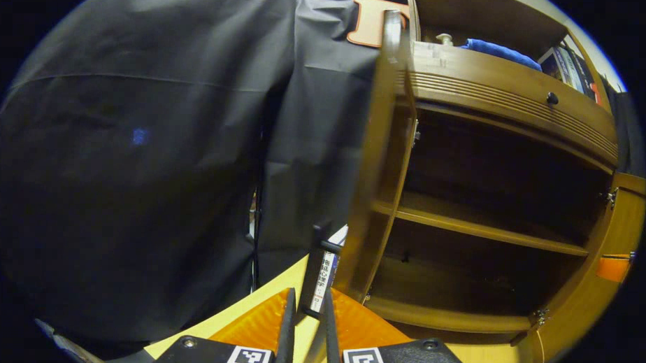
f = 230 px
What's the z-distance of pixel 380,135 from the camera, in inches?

4.7 inches

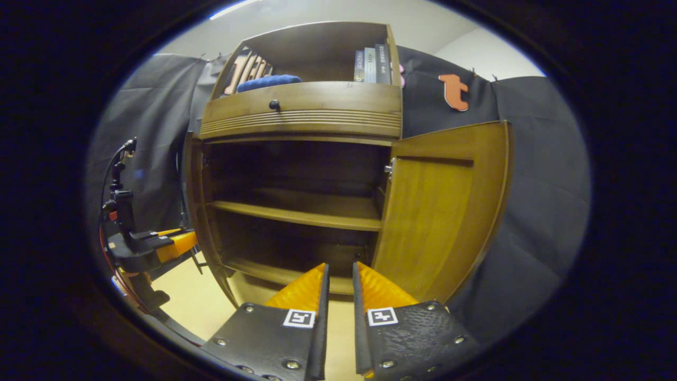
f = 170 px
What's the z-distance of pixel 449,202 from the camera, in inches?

5.1 inches

